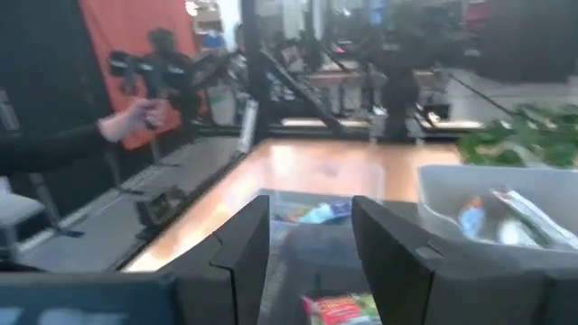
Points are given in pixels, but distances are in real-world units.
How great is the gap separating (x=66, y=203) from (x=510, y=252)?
2.392 meters

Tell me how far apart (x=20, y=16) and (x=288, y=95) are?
76.55 inches

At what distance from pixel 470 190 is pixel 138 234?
0.483m

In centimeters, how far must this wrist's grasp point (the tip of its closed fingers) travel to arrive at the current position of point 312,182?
44.8

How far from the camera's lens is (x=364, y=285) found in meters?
0.317

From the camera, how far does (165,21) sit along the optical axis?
2.683 m

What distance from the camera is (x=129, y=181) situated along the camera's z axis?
2.426 metres

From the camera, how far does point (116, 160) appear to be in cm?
228.9

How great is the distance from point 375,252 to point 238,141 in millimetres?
742

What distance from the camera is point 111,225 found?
188.1 centimetres

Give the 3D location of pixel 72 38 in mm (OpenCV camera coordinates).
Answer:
(-1468, -835, 1977)

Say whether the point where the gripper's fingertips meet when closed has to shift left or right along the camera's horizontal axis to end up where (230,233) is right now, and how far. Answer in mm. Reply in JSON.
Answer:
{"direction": "left", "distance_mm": 25}

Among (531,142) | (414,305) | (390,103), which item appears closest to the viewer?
(414,305)

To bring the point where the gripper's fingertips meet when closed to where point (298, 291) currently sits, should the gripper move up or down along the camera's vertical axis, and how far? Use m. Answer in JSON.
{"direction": "down", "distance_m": 0.124}

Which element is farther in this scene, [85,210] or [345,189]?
[85,210]

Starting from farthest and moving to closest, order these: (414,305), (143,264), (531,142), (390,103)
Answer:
(390,103)
(531,142)
(143,264)
(414,305)

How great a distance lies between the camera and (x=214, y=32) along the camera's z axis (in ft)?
10.921

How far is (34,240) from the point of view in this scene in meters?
1.781

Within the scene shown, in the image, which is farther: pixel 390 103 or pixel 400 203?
pixel 390 103

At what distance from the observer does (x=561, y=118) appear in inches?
17.80

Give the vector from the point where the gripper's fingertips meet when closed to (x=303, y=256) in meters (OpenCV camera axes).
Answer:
(0.006, 0.084, 0.206)

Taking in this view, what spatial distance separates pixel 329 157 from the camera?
0.669 meters

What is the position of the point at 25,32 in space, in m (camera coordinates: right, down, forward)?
(-1.564, -0.768, 1.734)

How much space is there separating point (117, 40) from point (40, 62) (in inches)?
23.32

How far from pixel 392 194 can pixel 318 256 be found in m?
0.235

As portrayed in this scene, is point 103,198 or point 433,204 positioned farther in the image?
point 103,198

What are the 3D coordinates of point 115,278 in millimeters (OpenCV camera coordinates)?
(-21, 14, 36)
